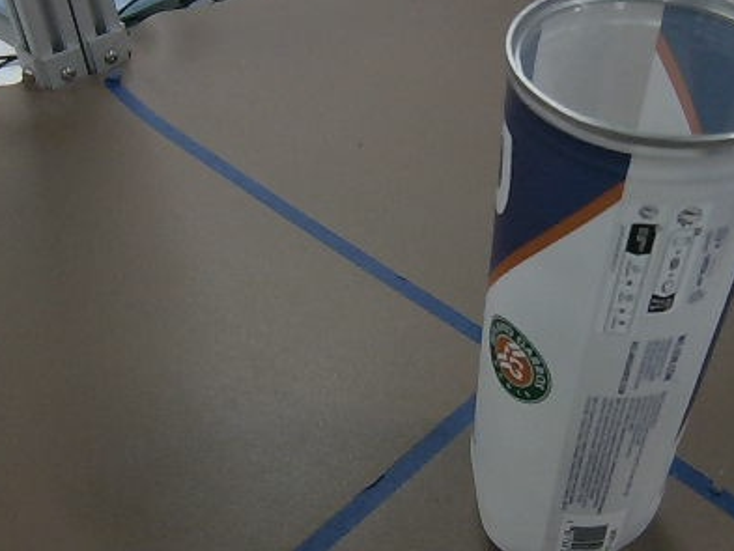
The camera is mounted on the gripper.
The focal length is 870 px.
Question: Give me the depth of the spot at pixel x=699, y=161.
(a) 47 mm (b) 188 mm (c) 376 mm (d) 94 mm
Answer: b

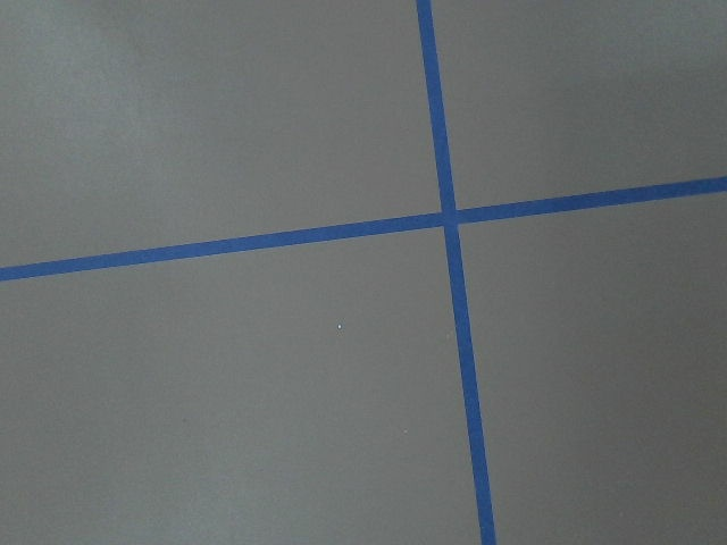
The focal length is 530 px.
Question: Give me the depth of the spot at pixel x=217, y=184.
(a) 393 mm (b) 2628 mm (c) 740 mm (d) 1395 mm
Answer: a

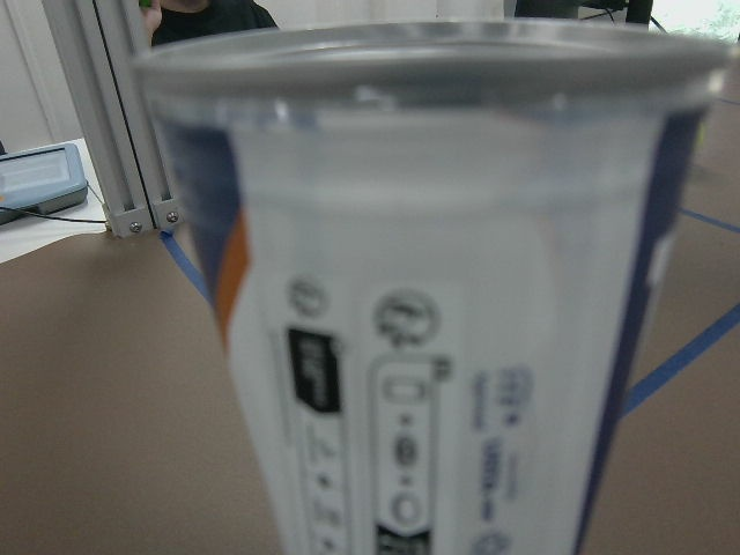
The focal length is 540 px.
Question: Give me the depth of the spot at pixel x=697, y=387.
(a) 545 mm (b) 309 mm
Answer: b

